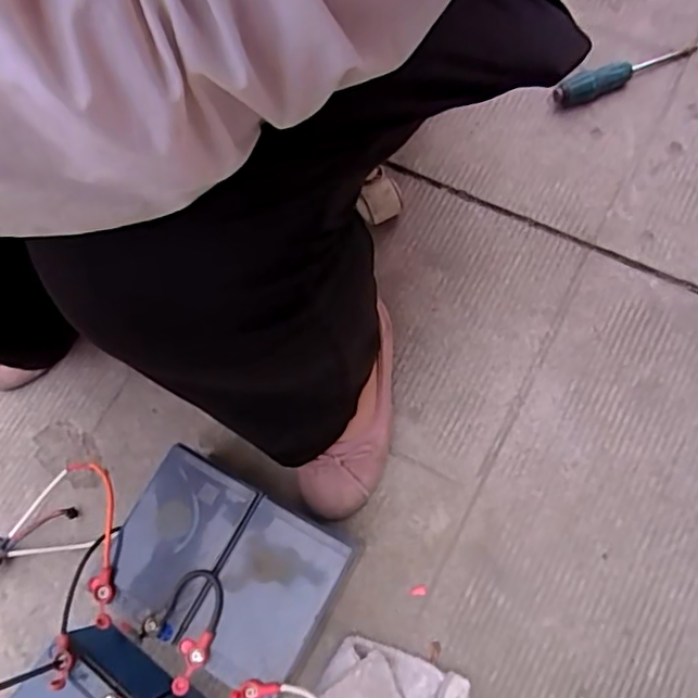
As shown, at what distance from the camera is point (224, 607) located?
52.3 cm

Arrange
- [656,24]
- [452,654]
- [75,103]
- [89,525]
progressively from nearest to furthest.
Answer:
[75,103] < [452,654] < [89,525] < [656,24]

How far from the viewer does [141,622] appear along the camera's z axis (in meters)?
0.528

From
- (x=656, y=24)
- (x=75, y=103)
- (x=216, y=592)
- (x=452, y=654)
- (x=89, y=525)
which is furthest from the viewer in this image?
(x=656, y=24)

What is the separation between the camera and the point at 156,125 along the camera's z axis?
0.548ft

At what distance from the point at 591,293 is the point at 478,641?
0.377 metres

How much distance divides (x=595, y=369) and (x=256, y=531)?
1.260ft

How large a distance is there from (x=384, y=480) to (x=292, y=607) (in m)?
0.167

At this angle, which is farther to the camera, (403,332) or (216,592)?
(403,332)

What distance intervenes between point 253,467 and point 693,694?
1.546ft

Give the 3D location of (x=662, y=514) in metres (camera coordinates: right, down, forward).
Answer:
(0.312, 0.164, 0.601)

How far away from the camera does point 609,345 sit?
0.646 metres

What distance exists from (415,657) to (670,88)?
69.6 centimetres

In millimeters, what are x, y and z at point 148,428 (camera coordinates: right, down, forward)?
(-223, 88, 677)

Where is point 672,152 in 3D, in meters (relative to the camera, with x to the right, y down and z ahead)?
(0.370, -0.225, 0.700)

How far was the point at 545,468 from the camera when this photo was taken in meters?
0.620

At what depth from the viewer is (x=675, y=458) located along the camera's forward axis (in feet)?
2.016

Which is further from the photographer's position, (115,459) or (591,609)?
(115,459)

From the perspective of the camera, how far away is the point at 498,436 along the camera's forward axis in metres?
0.631

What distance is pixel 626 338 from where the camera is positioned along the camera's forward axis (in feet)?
2.123

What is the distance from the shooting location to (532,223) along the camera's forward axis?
0.695 m

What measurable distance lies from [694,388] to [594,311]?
0.126 m
